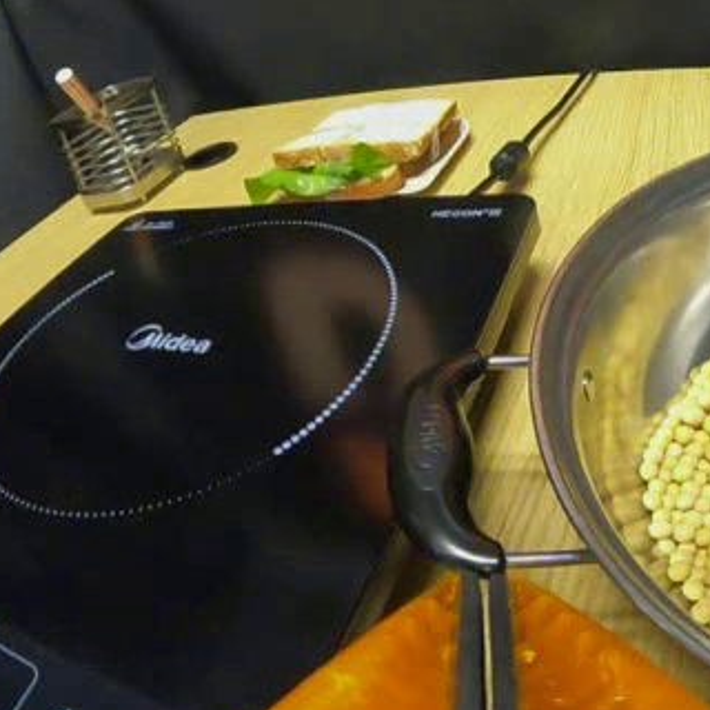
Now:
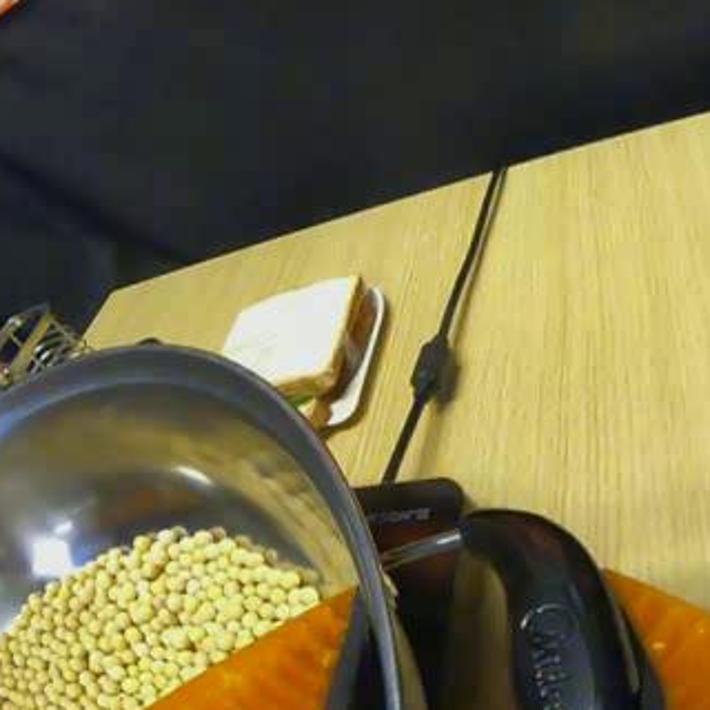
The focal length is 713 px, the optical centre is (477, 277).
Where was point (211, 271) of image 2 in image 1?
[291, 108]
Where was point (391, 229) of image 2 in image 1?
[476, 99]
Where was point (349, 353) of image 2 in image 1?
[434, 146]
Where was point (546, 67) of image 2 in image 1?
[654, 2]
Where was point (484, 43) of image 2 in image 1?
out of view
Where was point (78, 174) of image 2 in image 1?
[200, 11]
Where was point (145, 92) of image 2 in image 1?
out of view
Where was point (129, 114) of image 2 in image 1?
out of view
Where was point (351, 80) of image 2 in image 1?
out of view
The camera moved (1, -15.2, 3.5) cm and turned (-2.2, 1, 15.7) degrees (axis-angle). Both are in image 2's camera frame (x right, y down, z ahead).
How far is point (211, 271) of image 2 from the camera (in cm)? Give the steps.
Same point in image 1: (291, 108)
Lens distortion: too large to triangulate
Depth ~ 64.8 cm
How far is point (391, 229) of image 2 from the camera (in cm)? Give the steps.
Same point in image 1: (476, 99)
Lens distortion: too large to triangulate
Depth ~ 57.4 cm
